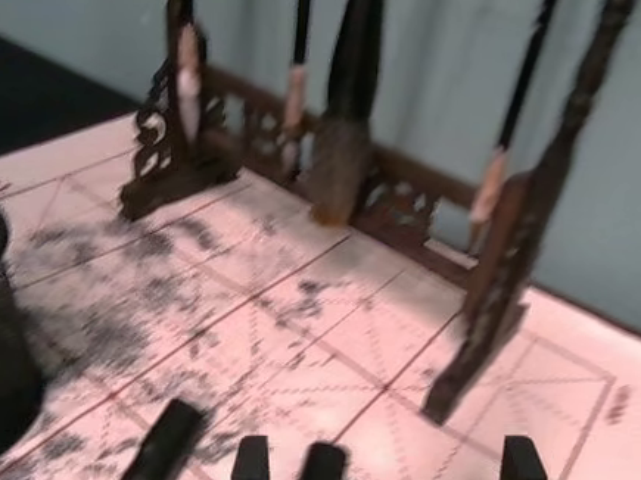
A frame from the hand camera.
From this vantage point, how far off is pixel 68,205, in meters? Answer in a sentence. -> The distance between the lens and pixel 68,205 is 0.418 m.
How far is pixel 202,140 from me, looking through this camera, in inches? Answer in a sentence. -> The camera is separated from pixel 202,140 by 15.7 in.
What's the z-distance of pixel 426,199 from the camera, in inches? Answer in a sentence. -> Measured from the camera, pixel 426,199 is 12.0 in away.
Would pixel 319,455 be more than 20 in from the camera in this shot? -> nope
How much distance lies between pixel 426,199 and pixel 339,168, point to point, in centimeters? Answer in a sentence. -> The distance from pixel 426,199 to pixel 339,168 is 4.9 cm.
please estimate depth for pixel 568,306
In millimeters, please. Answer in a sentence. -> Relative to the camera, pixel 568,306 sits at a depth of 377 mm.
